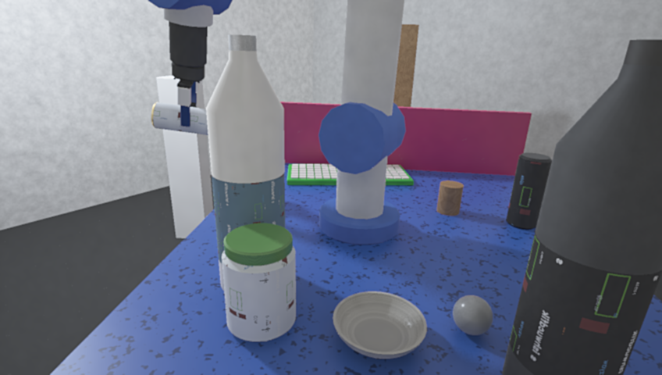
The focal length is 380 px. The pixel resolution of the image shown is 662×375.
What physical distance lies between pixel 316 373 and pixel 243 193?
204mm

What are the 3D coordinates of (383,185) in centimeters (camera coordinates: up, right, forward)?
(0.3, 8.9, 63.3)

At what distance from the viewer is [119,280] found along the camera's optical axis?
2099mm

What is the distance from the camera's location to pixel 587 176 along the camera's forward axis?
0.265 metres

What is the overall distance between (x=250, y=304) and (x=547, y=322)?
0.270 metres

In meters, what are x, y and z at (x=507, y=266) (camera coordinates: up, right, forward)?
(-0.119, 0.265, 0.568)

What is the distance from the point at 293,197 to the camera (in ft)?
2.656

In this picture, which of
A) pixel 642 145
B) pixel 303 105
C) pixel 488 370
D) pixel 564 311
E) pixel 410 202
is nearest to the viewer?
pixel 642 145

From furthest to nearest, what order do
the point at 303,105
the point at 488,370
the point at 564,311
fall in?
the point at 303,105 → the point at 488,370 → the point at 564,311

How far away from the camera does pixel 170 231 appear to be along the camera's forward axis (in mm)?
2674

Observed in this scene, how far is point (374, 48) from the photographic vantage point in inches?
21.16

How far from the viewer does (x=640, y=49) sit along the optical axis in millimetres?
252

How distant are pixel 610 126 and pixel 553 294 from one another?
5.30 inches

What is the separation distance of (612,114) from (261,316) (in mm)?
348

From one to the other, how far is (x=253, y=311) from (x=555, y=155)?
1.023 feet

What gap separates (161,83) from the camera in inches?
87.87

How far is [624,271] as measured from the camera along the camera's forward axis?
0.267 metres

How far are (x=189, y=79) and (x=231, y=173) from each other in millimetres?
383

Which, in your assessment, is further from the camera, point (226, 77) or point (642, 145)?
point (226, 77)

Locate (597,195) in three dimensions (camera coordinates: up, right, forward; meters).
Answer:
(-0.006, 0.186, 0.262)

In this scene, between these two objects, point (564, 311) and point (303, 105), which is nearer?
point (564, 311)

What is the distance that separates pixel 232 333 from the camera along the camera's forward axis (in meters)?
0.410

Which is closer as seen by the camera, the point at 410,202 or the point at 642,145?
the point at 642,145
